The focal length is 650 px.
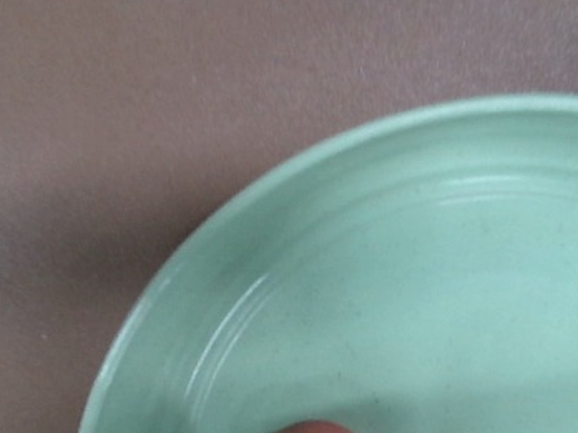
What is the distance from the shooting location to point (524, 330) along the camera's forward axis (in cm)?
14.9

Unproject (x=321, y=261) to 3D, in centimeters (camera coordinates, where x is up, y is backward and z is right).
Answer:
(-1.1, -15.1, 0.8)

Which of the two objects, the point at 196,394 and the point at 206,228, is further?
the point at 196,394

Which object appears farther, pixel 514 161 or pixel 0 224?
pixel 0 224

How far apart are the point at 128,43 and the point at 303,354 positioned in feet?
0.276

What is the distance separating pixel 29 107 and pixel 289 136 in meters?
0.063

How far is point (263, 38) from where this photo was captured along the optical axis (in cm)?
15.5

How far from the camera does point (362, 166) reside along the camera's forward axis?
0.136m

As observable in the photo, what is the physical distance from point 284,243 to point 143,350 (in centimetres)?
3.9

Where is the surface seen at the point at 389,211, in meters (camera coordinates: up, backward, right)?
(0.001, -0.148, 0.023)

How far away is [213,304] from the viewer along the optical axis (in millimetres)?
148

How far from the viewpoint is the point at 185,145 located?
0.521 ft

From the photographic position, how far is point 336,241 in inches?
5.90

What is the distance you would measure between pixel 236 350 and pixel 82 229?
0.048 meters

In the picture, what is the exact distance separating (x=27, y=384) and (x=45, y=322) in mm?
17

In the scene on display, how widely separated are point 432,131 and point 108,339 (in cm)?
9.5

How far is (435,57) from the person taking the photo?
0.150m

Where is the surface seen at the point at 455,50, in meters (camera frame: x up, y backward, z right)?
(0.038, -0.150, 0.039)

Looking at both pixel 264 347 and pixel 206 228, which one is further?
pixel 264 347

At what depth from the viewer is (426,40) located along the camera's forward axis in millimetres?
150

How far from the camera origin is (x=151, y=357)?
0.471 ft
